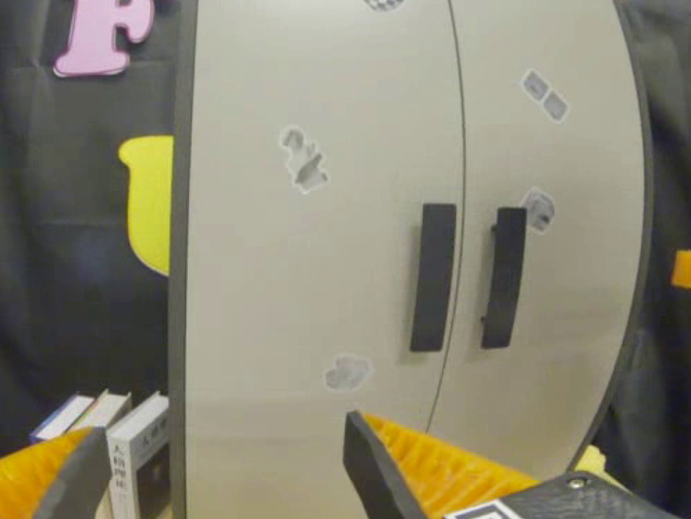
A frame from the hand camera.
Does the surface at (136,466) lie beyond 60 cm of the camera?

Nope.

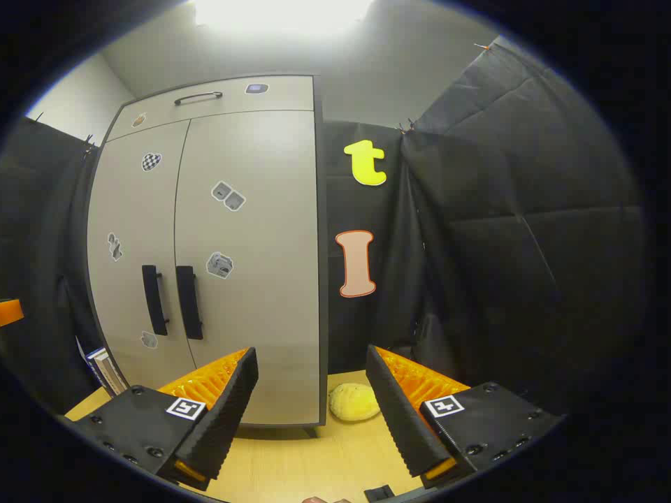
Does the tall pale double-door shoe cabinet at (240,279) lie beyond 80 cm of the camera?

Nope.

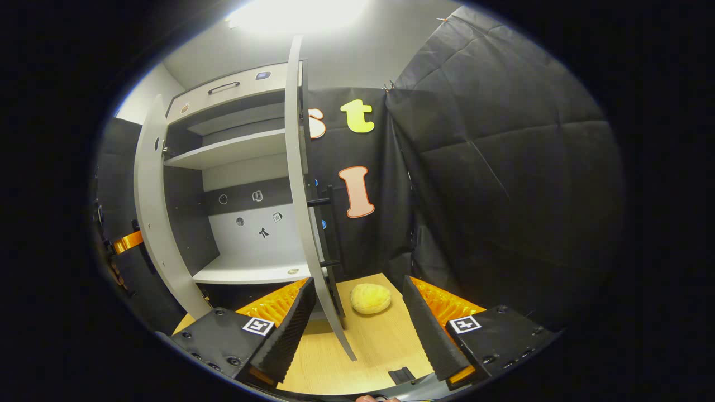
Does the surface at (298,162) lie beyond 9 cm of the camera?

Yep.

